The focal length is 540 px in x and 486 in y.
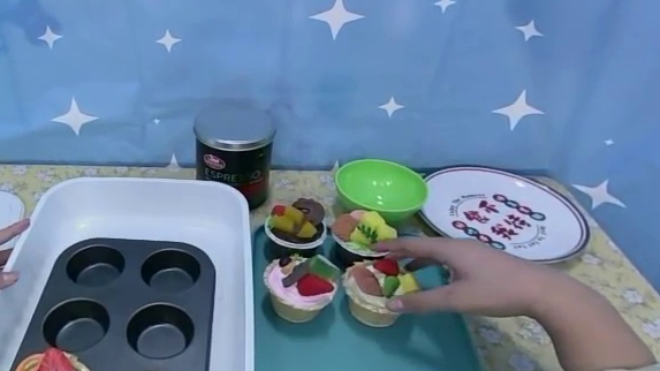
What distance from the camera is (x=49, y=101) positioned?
69.0cm

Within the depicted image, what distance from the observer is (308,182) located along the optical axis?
0.795m

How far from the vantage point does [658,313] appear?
27.35 inches

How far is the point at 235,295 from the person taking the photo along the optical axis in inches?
23.38

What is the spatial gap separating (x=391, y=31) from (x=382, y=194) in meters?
0.231

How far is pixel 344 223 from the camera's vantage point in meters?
0.645

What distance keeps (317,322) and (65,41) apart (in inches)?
19.52

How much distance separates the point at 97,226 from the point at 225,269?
16.1 cm

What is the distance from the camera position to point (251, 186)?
70.1 cm

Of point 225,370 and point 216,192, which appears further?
point 216,192

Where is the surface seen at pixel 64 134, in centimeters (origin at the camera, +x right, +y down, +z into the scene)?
(-38.0, -7.9, 72.3)

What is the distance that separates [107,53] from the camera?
2.209 ft

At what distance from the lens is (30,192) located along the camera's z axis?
68.1 centimetres

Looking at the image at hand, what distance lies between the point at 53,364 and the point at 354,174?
0.447 metres

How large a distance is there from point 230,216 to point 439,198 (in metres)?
0.308

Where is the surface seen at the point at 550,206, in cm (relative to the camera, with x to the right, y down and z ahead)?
(27.4, 2.7, 81.1)

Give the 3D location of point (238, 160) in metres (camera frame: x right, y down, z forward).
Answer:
(-0.113, -0.033, 0.677)

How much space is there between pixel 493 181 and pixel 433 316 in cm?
30.0

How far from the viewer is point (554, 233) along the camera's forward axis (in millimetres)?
769
